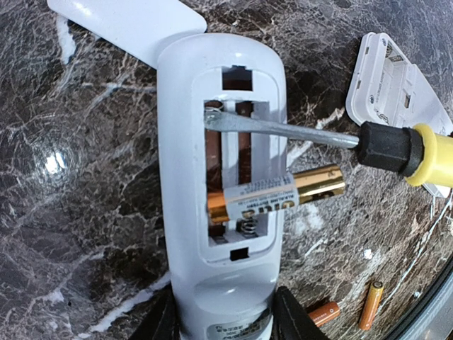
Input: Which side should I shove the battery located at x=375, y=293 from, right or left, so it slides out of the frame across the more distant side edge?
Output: right
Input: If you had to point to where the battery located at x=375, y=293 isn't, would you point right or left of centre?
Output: left
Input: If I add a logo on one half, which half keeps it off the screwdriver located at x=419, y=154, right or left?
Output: left
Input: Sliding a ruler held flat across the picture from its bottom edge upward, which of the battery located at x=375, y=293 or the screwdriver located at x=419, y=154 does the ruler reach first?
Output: the battery
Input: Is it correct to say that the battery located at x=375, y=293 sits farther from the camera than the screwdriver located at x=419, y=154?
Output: yes
